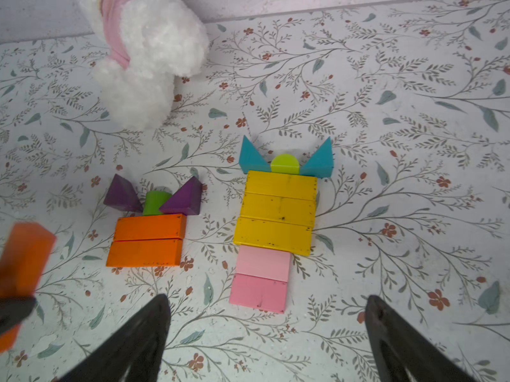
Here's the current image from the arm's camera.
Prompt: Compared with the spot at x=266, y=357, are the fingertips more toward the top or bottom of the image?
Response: top

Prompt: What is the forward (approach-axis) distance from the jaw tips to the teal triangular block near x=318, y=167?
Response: 181 millimetres

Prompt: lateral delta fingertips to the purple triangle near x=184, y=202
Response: 105 millimetres left

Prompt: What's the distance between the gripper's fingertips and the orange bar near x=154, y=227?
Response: 230 millimetres

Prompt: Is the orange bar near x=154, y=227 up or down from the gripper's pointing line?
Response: down

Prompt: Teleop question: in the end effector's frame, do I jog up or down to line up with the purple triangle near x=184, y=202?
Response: down

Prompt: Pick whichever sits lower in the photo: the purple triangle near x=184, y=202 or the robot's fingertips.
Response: the robot's fingertips

